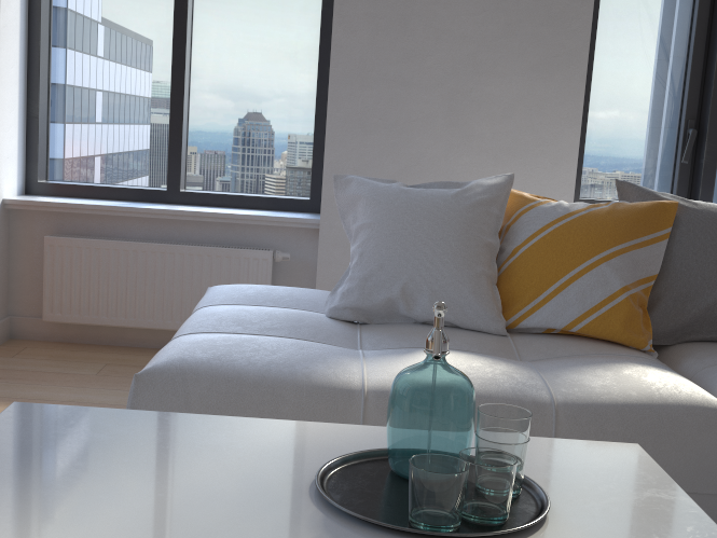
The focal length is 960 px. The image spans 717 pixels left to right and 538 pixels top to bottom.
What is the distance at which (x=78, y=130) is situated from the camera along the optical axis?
422 cm

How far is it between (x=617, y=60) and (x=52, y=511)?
11.8 ft

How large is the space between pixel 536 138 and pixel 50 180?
213 centimetres

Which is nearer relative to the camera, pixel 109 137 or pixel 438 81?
pixel 438 81

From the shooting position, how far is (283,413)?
2.04 meters

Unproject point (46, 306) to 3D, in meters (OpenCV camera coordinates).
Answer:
(-1.29, 0.16, 3.89)

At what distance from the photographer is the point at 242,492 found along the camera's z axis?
4.30ft

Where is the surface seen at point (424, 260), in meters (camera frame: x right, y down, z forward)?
(0.18, -0.02, 2.64)

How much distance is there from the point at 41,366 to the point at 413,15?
197 cm

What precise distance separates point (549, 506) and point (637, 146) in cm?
324

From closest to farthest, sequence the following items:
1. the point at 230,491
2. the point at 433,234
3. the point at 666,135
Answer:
the point at 230,491 < the point at 433,234 < the point at 666,135

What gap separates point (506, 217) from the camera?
2840 mm

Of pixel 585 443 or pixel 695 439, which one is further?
pixel 695 439

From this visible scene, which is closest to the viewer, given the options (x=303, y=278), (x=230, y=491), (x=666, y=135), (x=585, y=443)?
(x=230, y=491)

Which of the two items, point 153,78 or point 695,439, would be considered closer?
point 695,439

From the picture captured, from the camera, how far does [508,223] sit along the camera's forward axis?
9.22 feet

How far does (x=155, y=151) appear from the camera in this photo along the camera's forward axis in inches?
167

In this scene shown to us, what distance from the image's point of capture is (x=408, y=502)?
1315mm

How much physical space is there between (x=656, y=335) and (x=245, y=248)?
179 cm

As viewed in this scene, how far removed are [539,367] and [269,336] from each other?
2.19 feet

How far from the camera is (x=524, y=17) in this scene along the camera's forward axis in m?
3.74

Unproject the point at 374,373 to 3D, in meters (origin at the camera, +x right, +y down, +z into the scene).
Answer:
(0.04, 0.23, 2.15)

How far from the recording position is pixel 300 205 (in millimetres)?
4159
